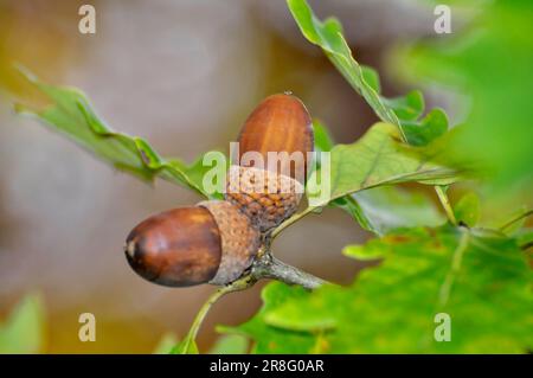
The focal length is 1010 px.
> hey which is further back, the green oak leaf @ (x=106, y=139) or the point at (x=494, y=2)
green oak leaf @ (x=106, y=139)
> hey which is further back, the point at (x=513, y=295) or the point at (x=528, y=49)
point at (x=513, y=295)
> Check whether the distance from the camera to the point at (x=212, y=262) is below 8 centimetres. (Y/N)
N
